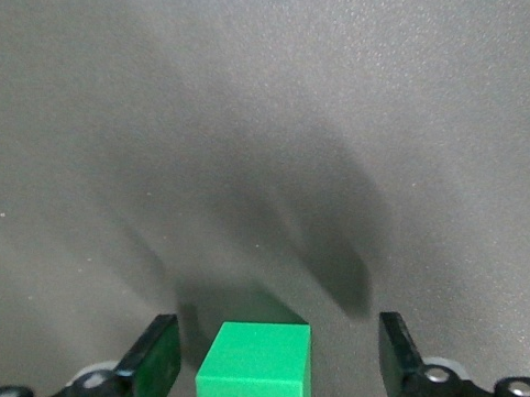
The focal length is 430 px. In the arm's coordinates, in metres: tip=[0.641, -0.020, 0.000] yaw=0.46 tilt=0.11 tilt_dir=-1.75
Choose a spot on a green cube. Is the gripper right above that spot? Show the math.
Green cube: at (253, 379)
Where the gripper would land: (280, 348)
Gap right in the picture ≈ -0.004 m
Gap up in the picture ≈ 0.007 m (as if seen from straight overhead; perspective puts the point's pixel below the landing spot)
Picture right, in the arm's axes = (cos(yaw), sin(yaw)) = (cos(0.46), sin(0.46)) = (0.896, 0.444)
Picture up, in the arm's axes = (-sin(yaw), cos(yaw)) = (-0.444, 0.896)
Move = gap right × picture right + gap up × picture up = -0.004 × (0.896, 0.444) + 0.007 × (-0.444, 0.896) = (-0.007, 0.004) m
New position = tip + move = (0.641, -0.020) + (-0.007, 0.004) = (0.634, -0.016) m
Distance to move = √((-0.007)² + 0.004²) = 0.008 m
Lined up (within 0.02 m)? 0.008 < 0.02, so yes
